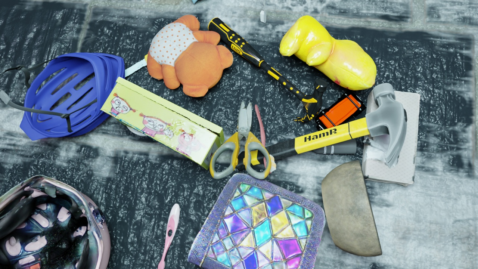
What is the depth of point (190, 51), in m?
0.683
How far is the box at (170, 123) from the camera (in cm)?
67.4
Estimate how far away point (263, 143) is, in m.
0.663
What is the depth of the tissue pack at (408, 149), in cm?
66.2
